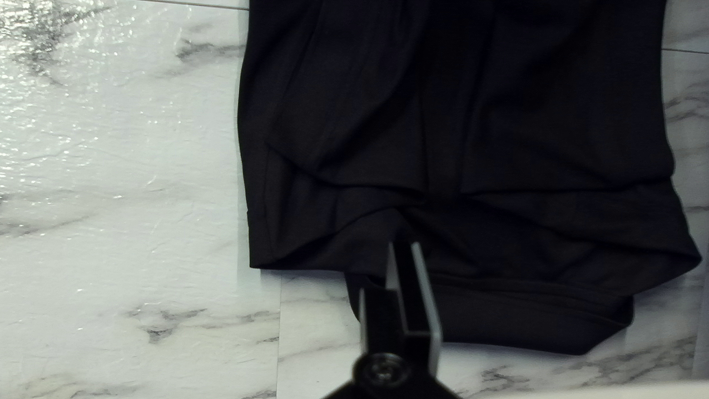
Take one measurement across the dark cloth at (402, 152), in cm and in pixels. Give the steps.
Physical span ≈ 27.7 cm
Endpoints: (241, 152), (671, 152)
Apparent span = 671 − 241 = 430 px
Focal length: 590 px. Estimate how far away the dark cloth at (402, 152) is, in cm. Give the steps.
Depth = focal length × physical span ÷ apparent span = 590 × 27.7 ÷ 430 = 38.0 cm
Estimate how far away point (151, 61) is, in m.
0.354
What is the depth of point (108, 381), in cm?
37.6
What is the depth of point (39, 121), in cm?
35.0
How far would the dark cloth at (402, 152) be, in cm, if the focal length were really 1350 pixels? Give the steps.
Depth = focal length × physical span ÷ apparent span = 1350 × 27.7 ÷ 430 = 87.0 cm
